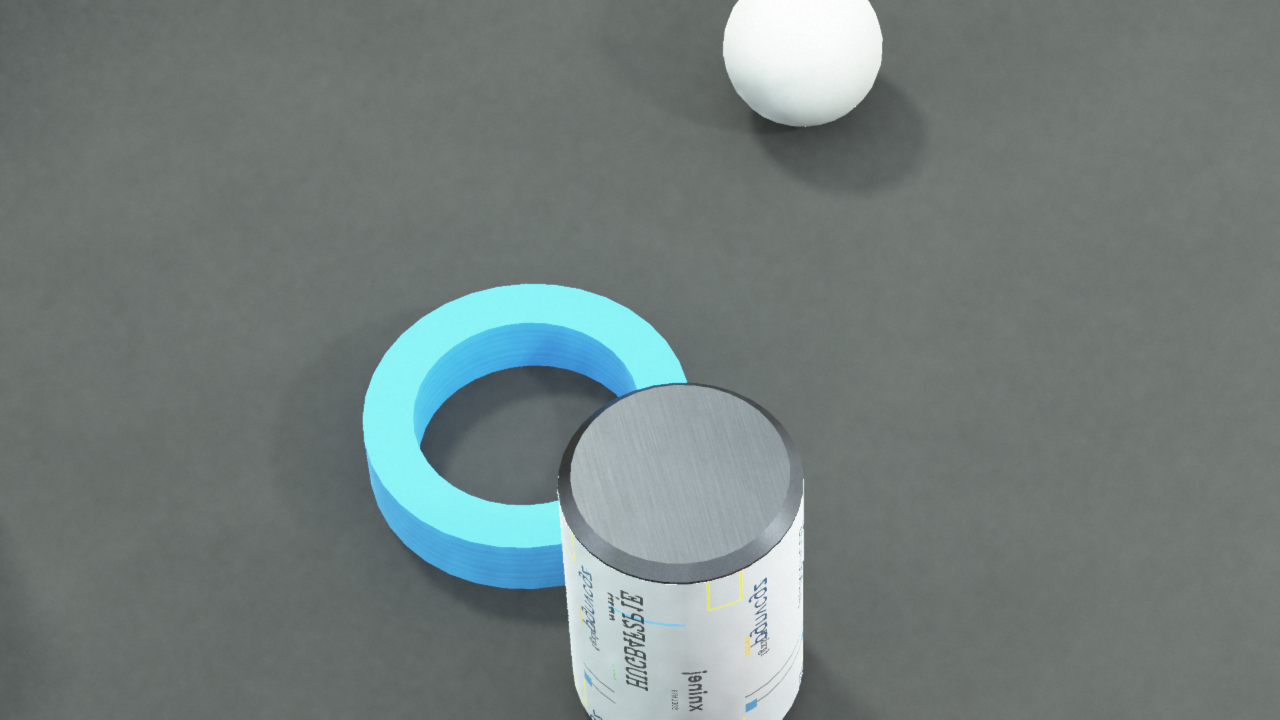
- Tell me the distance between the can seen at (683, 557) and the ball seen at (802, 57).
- 0.26 meters
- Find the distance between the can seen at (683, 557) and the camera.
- 1.09 meters
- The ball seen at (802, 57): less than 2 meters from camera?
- yep
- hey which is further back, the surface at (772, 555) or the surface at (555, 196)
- the surface at (555, 196)
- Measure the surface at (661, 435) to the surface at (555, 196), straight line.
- 0.22 meters
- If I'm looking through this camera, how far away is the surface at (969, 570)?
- 1.22 meters
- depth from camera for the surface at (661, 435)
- 1.12 meters
